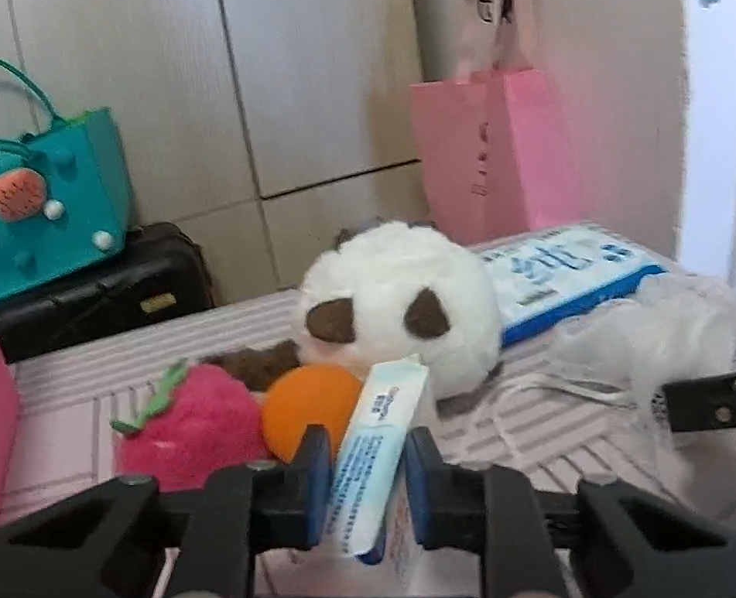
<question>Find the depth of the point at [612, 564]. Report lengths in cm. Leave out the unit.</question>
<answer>7.3</answer>
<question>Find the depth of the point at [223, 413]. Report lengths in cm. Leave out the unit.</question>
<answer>19.9</answer>
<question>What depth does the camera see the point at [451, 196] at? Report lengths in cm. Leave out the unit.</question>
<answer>88.4</answer>
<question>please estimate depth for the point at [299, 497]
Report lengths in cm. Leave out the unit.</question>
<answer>10.5</answer>
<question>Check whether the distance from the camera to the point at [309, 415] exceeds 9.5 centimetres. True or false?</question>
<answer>True</answer>
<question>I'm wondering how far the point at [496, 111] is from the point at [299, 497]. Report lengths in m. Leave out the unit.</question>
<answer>0.657</answer>
